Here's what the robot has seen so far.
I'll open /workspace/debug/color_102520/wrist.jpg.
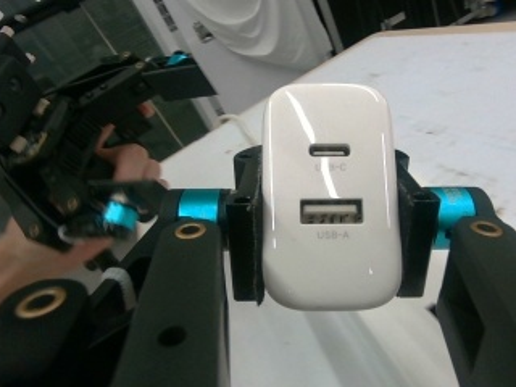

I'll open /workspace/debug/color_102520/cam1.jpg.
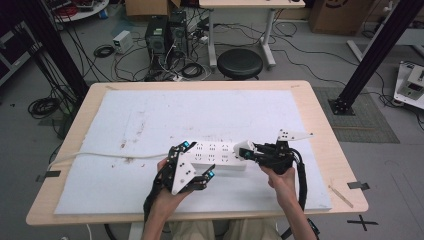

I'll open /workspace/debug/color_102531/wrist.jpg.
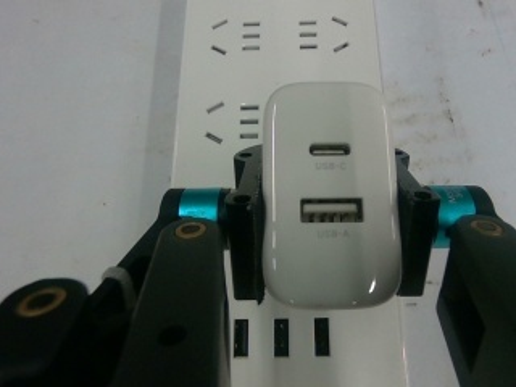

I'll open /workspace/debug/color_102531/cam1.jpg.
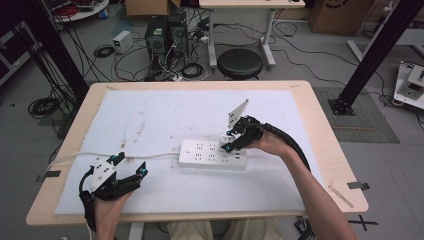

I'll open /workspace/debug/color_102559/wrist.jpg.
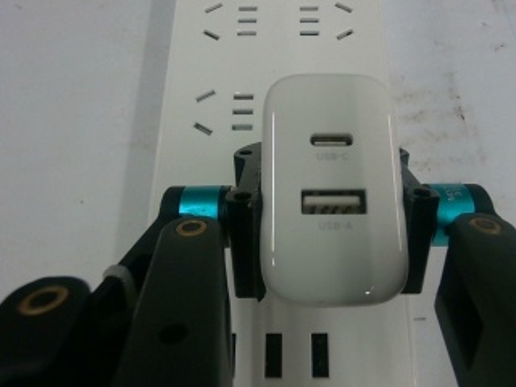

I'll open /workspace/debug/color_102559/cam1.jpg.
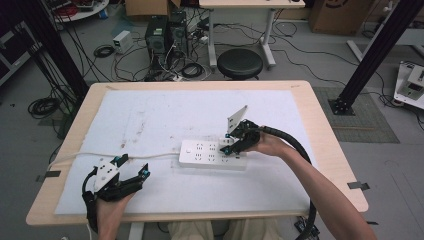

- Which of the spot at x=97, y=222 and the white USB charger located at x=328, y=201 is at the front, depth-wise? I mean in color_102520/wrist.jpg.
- The white USB charger located at x=328, y=201
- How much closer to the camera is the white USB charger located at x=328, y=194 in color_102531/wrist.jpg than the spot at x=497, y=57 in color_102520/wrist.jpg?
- 10.7 inches
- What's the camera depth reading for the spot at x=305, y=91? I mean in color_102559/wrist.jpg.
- 3.7 inches
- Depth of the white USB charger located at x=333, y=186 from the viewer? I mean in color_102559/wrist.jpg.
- 3.4 inches
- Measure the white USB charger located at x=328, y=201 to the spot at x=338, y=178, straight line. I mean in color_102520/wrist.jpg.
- 0.3 inches
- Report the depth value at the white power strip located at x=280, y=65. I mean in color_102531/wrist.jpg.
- 5.9 inches
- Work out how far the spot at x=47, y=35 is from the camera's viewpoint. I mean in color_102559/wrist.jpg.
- 7.4 inches
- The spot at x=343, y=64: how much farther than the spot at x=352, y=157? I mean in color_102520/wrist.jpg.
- 20.1 inches
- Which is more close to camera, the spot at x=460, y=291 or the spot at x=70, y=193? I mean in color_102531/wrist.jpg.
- The spot at x=460, y=291
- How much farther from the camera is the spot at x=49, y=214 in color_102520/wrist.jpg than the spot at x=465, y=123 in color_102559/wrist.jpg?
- 1.2 inches
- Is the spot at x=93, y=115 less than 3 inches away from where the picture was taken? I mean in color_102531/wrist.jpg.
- No
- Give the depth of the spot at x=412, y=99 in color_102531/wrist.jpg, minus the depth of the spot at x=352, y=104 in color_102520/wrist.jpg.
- 3.0 inches
